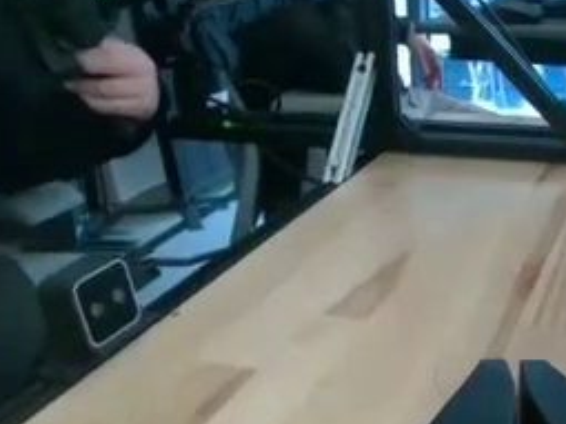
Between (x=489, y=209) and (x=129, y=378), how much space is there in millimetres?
307

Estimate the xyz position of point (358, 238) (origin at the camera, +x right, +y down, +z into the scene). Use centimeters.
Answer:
(5.8, 2.0, 54.9)

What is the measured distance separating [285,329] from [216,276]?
0.321 feet

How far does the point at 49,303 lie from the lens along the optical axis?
444mm

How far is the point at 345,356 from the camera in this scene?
40.3 cm

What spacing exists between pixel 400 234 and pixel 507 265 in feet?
0.32

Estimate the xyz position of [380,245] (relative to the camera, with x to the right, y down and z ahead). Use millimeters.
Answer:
(73, 25, 531)

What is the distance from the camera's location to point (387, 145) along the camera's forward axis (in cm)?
78.9

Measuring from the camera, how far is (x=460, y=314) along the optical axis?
0.43m

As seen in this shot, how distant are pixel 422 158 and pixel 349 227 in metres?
0.18

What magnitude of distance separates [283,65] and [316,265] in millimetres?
506

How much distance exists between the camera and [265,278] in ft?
1.66

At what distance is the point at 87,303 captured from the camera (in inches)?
17.74

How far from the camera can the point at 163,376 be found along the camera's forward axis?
1.349 ft

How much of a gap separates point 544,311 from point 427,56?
48.2cm

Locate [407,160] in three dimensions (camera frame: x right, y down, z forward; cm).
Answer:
(12.4, -5.1, 71.1)

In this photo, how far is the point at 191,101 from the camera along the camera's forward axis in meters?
0.98

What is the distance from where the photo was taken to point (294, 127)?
35.13 inches
